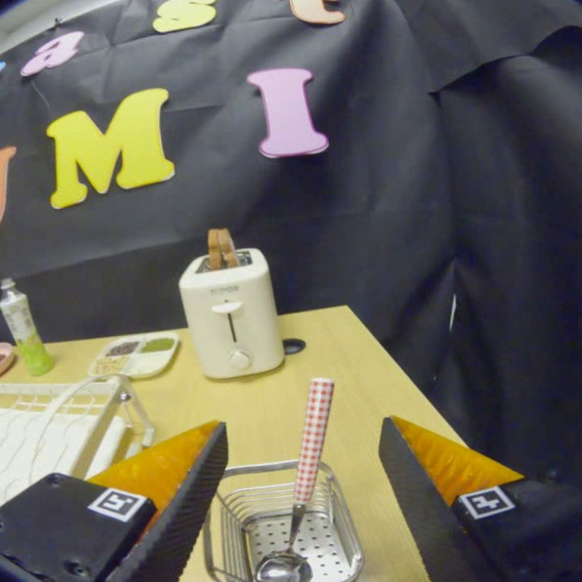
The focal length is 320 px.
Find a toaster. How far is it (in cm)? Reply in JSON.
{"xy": [225, 294], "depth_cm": 38.1}
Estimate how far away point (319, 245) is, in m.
0.72
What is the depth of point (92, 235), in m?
0.60
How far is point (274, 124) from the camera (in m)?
0.61
